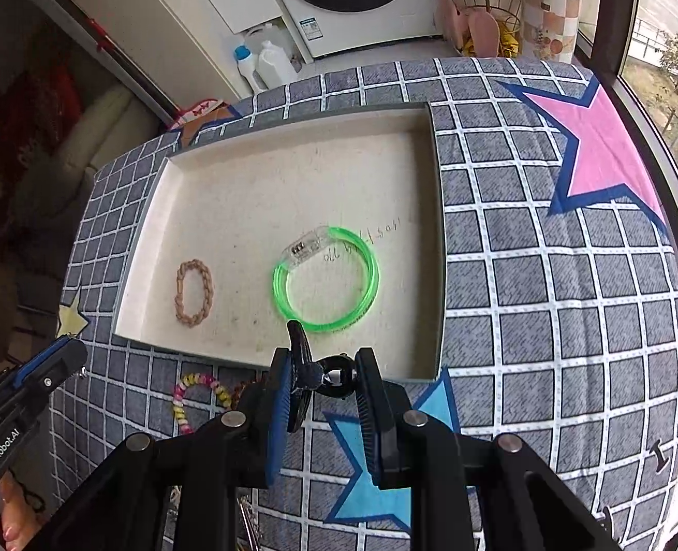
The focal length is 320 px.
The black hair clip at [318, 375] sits 11.7 centimeters from the camera.
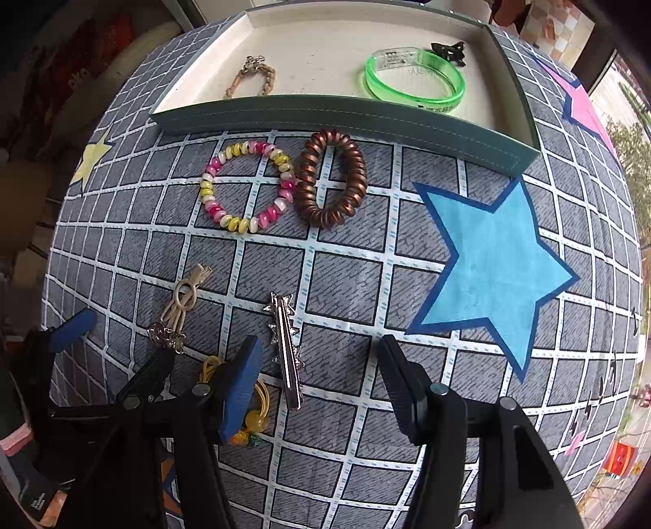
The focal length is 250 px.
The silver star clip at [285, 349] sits 12.8 centimeters from the camera.
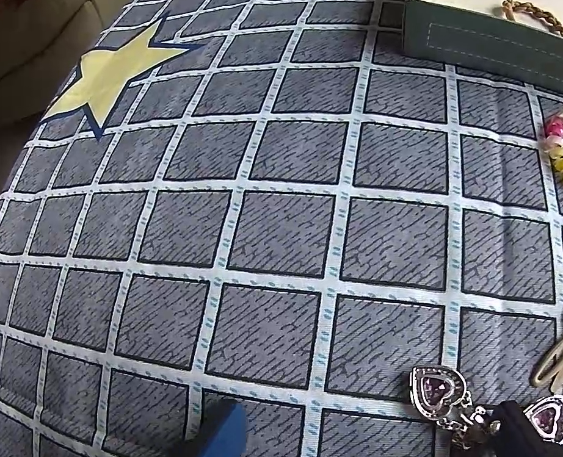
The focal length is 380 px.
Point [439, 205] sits 13.4 centimeters from the camera.
